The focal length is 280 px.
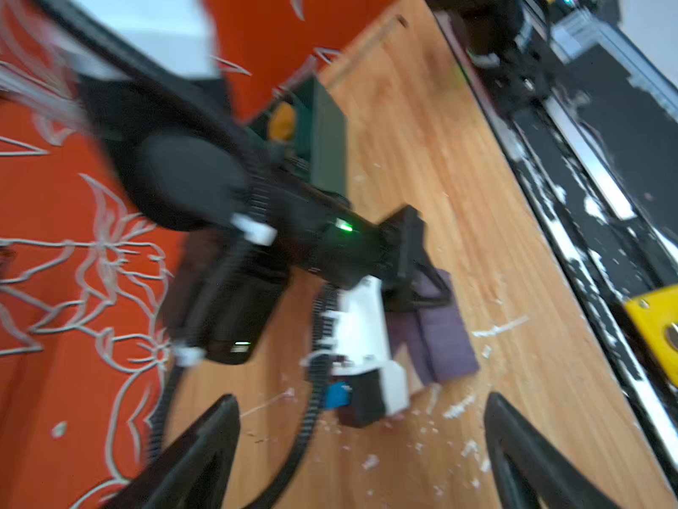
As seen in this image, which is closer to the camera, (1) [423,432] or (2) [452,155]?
(1) [423,432]

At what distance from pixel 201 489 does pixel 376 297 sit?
14.6 cm

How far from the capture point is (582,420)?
205 millimetres

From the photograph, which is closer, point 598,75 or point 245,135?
point 245,135

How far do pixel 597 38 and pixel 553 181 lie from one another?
14.7 centimetres

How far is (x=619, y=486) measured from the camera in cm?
18.6

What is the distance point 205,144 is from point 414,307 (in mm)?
188

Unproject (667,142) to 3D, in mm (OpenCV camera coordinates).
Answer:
(269, -85, 211)

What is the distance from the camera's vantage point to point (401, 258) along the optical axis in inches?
7.95

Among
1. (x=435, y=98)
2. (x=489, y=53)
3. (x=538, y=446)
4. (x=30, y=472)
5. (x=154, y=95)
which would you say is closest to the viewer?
(x=538, y=446)

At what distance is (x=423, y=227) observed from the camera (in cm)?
22.4

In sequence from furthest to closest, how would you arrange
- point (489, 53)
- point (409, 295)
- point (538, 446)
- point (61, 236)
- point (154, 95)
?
1. point (61, 236)
2. point (489, 53)
3. point (409, 295)
4. point (154, 95)
5. point (538, 446)

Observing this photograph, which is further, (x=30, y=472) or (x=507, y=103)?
(x=30, y=472)

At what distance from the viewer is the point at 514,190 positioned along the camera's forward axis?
0.910ft

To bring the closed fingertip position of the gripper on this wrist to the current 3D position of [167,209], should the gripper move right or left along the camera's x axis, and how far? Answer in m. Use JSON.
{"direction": "left", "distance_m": 0.085}

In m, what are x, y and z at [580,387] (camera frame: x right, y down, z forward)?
(0.187, 0.096, 0.210)

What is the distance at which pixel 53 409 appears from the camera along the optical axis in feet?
1.69

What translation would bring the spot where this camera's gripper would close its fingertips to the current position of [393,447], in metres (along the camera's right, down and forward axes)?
(0.050, 0.133, 0.193)

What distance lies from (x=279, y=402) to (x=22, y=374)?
0.44 m

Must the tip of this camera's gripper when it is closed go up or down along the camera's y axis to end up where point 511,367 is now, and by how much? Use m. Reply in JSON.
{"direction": "down", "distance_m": 0.044}

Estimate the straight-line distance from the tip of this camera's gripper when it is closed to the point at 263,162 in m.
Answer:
0.12

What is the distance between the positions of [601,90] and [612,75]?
1.5cm

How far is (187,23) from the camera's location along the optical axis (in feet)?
0.41

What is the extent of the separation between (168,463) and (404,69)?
48.9cm

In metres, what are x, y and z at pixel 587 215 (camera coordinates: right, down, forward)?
(0.221, -0.032, 0.236)

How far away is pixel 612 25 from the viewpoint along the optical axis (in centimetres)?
25.7

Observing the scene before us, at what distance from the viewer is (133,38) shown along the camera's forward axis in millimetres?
116
